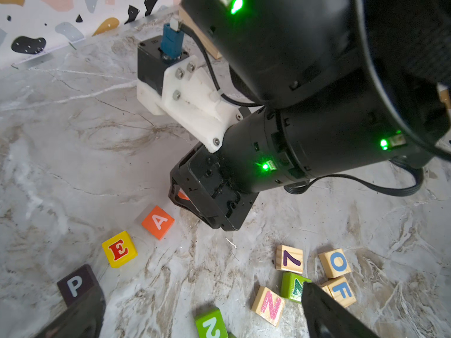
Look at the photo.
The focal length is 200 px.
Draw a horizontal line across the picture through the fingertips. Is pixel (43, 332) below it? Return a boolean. True
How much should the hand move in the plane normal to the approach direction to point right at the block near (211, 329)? Right: 0.7 cm and down: 14.2 cm
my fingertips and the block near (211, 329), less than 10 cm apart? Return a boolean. False
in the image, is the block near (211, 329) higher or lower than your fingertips Lower
